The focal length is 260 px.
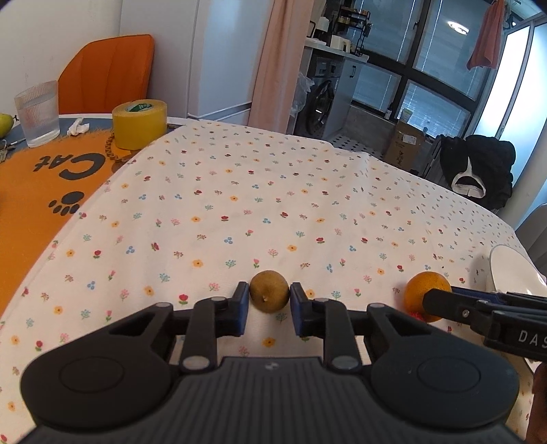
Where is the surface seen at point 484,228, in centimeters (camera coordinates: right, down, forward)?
(37.7, 0.0, 33.2)

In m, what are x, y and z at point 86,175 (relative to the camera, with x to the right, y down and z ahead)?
(-0.221, -0.064, 0.242)

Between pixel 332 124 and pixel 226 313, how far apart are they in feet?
7.788

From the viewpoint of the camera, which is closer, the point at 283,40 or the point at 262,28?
the point at 262,28

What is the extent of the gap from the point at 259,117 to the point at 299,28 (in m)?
0.458

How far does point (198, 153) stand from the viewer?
0.981ft

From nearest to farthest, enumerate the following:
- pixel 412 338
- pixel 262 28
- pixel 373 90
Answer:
pixel 412 338
pixel 262 28
pixel 373 90

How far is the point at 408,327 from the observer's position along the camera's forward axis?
0.249 feet

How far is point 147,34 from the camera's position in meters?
0.623

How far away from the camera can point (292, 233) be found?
0.229 meters

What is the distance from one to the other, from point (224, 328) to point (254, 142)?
30.5cm

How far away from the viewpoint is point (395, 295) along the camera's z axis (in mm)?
197

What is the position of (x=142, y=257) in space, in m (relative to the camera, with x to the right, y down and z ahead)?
(-0.090, 0.020, 0.162)

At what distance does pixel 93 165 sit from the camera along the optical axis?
10.16 inches

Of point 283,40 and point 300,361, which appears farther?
point 283,40

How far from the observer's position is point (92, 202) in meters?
0.196

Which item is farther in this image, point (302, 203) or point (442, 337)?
point (302, 203)

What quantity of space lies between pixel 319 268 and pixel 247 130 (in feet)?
0.890

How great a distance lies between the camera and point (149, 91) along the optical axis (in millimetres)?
770

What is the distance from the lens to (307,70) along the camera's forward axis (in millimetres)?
1268

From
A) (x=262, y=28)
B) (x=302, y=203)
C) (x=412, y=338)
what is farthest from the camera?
(x=262, y=28)

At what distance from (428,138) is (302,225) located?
2.560m

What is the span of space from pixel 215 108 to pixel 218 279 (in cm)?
81.8
